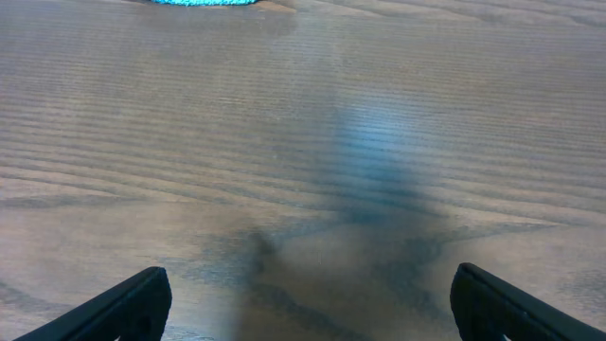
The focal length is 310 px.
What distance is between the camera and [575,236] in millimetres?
178

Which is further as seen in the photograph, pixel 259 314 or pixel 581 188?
pixel 581 188

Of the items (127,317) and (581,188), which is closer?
(127,317)

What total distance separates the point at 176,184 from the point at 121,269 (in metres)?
0.057

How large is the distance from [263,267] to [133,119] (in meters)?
0.142

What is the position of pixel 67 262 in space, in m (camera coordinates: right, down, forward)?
(-0.136, 0.052, 0.174)

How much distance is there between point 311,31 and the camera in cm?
25.7

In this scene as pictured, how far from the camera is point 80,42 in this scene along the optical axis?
0.254 metres

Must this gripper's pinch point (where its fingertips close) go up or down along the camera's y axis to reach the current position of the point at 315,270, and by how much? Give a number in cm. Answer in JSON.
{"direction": "down", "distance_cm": 2.1}

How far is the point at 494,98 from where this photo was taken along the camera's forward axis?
0.224 metres

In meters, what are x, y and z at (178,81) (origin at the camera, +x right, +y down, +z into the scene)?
(-0.097, -0.068, 0.233)

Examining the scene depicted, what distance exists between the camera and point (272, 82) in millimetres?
232

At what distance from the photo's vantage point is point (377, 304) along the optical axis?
16.3 centimetres

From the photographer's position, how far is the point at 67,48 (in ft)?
0.823

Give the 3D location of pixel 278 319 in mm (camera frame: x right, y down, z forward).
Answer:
(-14, 78, 160)

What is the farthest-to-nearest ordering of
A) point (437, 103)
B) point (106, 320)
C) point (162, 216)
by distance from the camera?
1. point (437, 103)
2. point (162, 216)
3. point (106, 320)

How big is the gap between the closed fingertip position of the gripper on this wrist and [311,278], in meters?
0.078

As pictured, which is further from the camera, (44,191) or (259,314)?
(44,191)

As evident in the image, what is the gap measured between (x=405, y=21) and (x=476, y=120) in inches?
4.32

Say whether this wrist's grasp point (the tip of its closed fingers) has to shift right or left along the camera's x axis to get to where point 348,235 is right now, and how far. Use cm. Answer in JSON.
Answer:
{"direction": "right", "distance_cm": 2.6}

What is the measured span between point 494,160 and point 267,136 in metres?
0.152

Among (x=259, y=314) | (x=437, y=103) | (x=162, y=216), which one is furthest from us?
(x=437, y=103)

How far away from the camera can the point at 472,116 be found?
217 mm

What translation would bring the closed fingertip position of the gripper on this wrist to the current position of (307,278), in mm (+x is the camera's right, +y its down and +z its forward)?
(2, 25, 74)

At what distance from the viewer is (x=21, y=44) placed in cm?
25.3

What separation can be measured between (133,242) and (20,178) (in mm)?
94

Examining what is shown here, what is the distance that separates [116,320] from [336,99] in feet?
0.617
